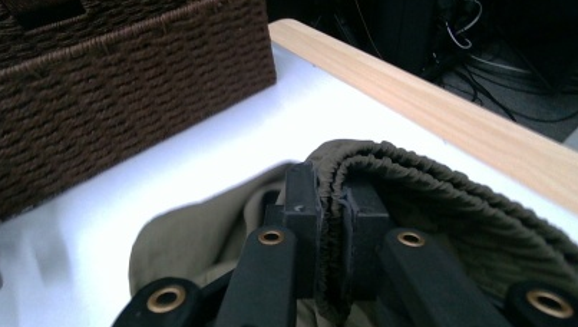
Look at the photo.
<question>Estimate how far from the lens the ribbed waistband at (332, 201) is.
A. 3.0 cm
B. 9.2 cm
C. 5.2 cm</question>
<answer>B</answer>
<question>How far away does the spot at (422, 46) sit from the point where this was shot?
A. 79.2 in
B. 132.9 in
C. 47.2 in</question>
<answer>C</answer>
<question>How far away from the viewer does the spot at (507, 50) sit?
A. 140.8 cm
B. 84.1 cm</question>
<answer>A</answer>
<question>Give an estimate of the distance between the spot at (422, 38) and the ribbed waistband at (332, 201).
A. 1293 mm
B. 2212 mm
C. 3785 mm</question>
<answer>A</answer>
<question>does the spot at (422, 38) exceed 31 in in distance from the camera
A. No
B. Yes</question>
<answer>B</answer>
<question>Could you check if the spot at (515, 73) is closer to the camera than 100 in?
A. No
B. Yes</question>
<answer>B</answer>
